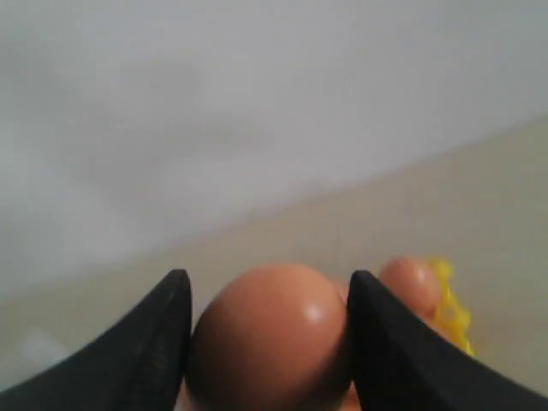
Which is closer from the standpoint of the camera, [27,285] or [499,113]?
[499,113]

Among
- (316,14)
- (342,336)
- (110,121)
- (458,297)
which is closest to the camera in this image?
(342,336)

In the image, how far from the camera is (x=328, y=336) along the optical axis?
96 mm

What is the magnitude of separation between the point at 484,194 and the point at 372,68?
0.543 ft

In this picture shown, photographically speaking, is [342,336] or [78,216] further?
[78,216]

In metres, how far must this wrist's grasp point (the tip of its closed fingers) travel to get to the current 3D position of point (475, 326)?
0.243

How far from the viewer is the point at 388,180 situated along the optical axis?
504 millimetres

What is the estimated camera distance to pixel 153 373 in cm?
8.5

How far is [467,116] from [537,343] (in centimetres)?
25.9

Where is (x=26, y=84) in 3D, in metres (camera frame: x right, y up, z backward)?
(-0.266, 0.111, -0.459)

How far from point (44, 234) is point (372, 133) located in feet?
1.521

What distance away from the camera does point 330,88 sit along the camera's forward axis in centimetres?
44.8

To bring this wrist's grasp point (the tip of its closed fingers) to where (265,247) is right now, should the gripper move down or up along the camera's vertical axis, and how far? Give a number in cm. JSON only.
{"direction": "down", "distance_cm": 4.2}

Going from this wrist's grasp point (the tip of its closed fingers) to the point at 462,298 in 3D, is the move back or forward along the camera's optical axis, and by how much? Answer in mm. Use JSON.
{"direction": "forward", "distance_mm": 207}

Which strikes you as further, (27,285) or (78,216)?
(27,285)

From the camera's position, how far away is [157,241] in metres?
0.592

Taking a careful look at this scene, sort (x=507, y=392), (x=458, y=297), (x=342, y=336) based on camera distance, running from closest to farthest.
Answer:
(x=507, y=392) → (x=342, y=336) → (x=458, y=297)

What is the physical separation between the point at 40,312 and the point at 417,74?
63.9cm

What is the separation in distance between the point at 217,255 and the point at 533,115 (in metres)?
0.401

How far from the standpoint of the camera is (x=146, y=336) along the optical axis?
8.2 cm

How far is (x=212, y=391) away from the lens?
0.095m

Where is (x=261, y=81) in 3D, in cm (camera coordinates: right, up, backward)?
(-1.2, 11.2, -44.6)

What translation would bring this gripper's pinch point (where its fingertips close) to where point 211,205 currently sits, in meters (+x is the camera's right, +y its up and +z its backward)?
(-0.078, 0.009, -0.426)

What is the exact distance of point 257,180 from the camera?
1.702 ft

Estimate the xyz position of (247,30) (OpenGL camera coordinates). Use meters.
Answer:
(-0.025, 0.155, -0.418)

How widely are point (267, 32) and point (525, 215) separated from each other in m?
0.287

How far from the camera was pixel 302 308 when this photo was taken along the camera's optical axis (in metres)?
0.098
